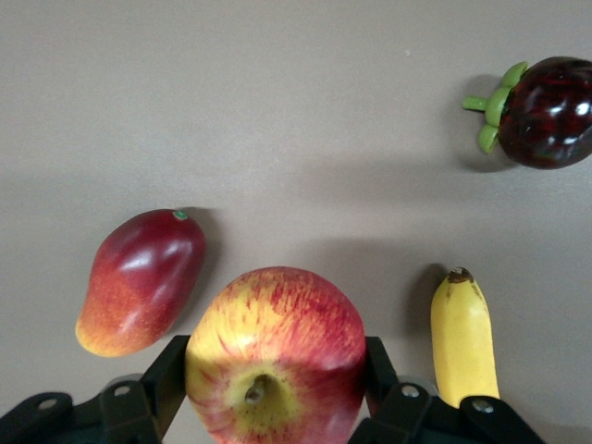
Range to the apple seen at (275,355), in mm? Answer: 120 mm.
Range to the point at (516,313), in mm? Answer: 257 mm.
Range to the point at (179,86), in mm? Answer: 257 mm.
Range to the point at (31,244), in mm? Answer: 286 mm.
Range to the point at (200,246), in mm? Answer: 240 mm.
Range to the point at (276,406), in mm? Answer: 125 mm.
